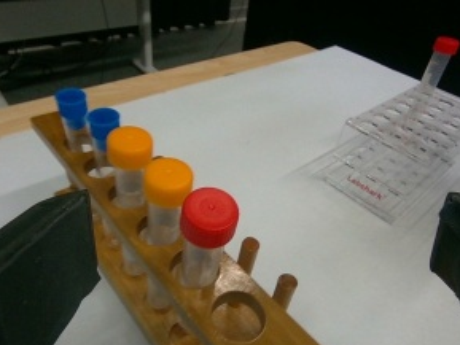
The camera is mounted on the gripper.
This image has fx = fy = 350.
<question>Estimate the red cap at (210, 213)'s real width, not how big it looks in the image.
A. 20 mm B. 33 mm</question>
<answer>A</answer>
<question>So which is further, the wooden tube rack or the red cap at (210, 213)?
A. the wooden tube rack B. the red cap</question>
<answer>A</answer>
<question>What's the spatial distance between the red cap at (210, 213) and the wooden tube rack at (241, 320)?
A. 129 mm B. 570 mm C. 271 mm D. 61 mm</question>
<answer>D</answer>
